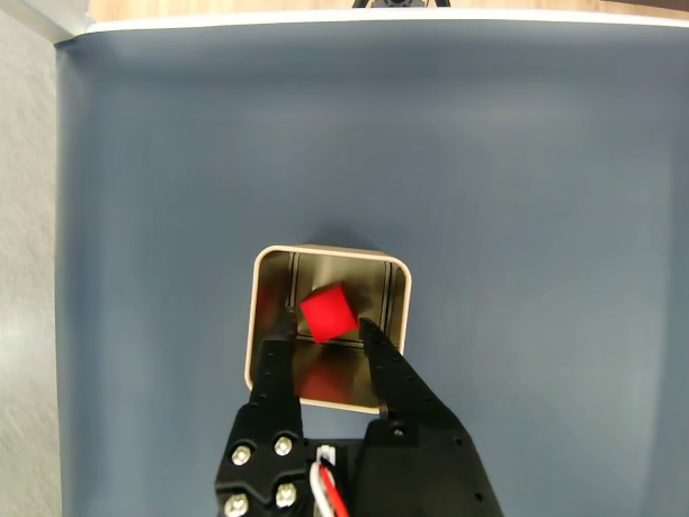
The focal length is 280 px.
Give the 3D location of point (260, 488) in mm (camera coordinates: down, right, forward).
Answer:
(57, -21, 69)

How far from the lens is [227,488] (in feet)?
0.227

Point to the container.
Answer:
(266,324)

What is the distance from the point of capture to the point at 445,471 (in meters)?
0.073

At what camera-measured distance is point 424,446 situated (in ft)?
0.260

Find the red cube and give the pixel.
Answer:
[329, 312]

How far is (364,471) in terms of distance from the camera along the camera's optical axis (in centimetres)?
7.3

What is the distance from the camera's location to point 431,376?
0.194 metres

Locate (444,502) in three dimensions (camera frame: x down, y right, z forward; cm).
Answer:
(5.9, 2.4, 6.7)

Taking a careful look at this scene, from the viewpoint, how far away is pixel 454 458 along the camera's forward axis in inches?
3.00

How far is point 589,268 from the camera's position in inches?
7.24

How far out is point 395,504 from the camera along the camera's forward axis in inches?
2.61
